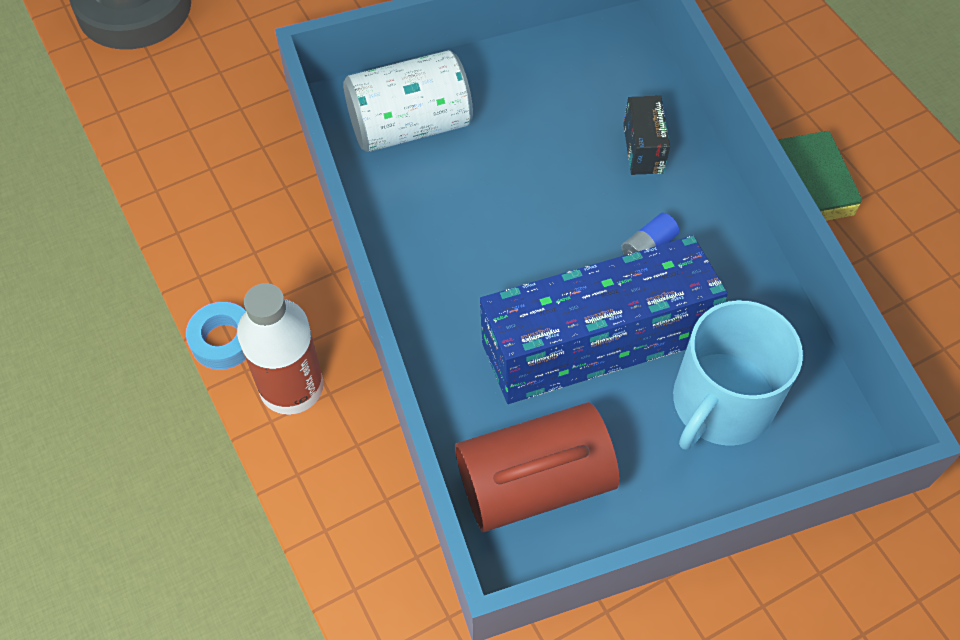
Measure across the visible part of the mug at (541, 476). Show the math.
Physical span ≈ 7.1 cm
Endpoints: (523, 422), (552, 509)
Apparent span = √((552 − 523)² + (509 − 422)²) = 92 px
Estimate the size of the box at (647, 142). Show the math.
Physical span ≈ 7.5 cm
Endpoints: (640, 96), (652, 173)
Apparent span = √((652 − 640)² + (173 − 96)²) = 78 px
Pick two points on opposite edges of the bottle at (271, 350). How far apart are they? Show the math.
Physical span ≈ 5.5 cm
Endpoints: (246, 360), (311, 336)
Apparent span = √((311 − 246)² + (360 − 336)²) = 69 px
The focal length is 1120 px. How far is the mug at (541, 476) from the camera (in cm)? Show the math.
Depth = focal length × physical span ÷ apparent span = 1120 × 7.1 ÷ 92 = 86.4 cm
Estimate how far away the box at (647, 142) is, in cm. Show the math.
Depth = focal length × physical span ÷ apparent span = 1120 × 7.5 ÷ 78 = 107.7 cm
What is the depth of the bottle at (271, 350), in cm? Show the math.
Depth = focal length × physical span ÷ apparent span = 1120 × 5.5 ÷ 69 = 89.3 cm
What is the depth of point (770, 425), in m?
0.96
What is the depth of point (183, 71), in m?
1.16
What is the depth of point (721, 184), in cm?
108.2
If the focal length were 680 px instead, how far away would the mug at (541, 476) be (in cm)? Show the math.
Depth = focal length × physical span ÷ apparent span = 680 × 7.1 ÷ 92 = 52.5 cm
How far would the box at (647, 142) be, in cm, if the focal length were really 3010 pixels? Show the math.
Depth = focal length × physical span ÷ apparent span = 3010 × 7.5 ÷ 78 = 289.4 cm
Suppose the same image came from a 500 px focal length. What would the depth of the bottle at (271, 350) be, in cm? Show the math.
Depth = focal length × physical span ÷ apparent span = 500 × 5.5 ÷ 69 = 39.9 cm
